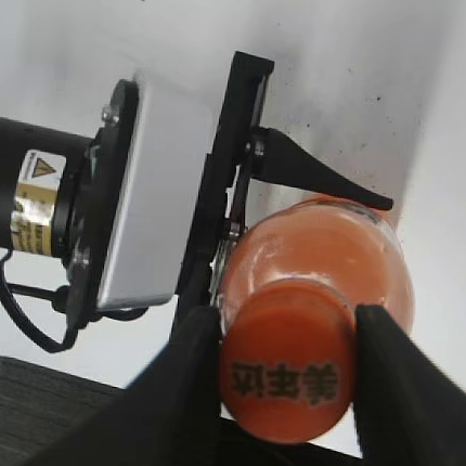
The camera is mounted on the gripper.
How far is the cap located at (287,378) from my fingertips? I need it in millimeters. ~7 millimeters
